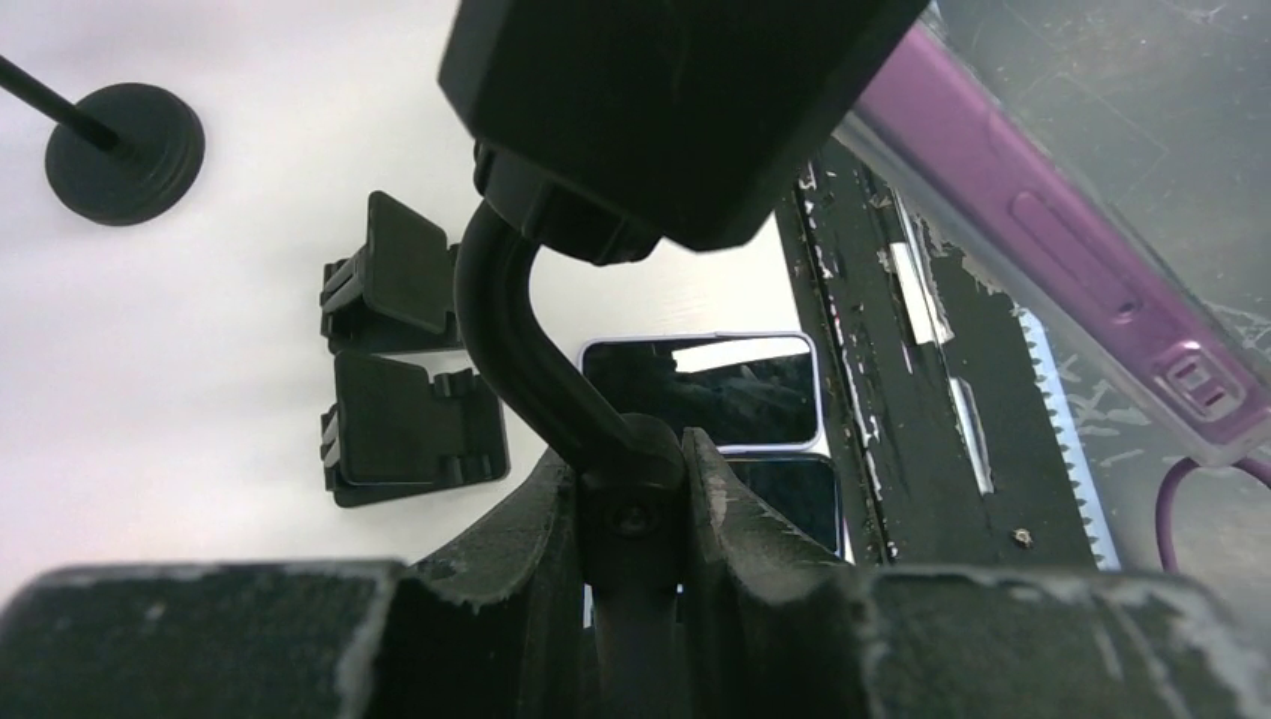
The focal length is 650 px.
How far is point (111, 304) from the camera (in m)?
0.461
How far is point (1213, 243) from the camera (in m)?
0.410
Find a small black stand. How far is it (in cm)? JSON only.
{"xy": [125, 143], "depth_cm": 47.1}
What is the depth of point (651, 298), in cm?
43.3
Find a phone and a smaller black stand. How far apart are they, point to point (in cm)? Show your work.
Phone: pixel (730, 385), depth ≈ 40.8 cm
Smaller black stand: pixel (412, 427), depth ≈ 35.6 cm
Gap across the image ≈ 18.3 cm
Depth gap = 40.8 - 35.6 = 5.2 cm
Total distance = √(gap across the image² + depth gap²) = √(18.3² + 5.2²) = 19.0 cm
